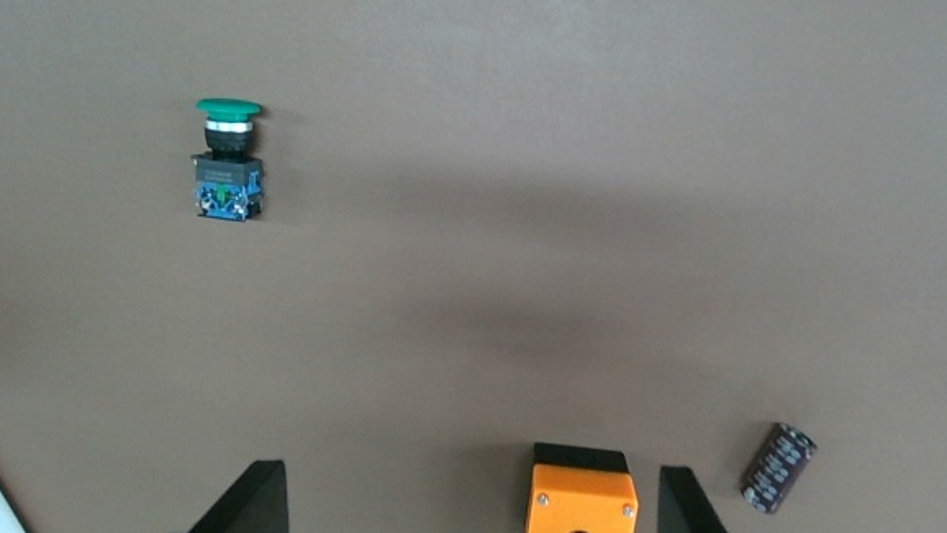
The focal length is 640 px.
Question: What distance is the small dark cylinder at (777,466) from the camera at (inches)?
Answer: 18.3 inches

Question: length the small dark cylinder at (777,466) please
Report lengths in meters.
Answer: 0.066 meters

